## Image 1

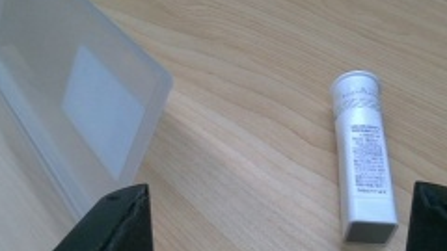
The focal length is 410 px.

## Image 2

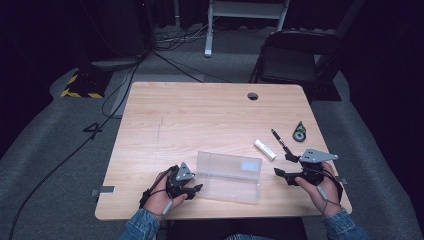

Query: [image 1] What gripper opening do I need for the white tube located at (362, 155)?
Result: Probably around 2.2 cm.
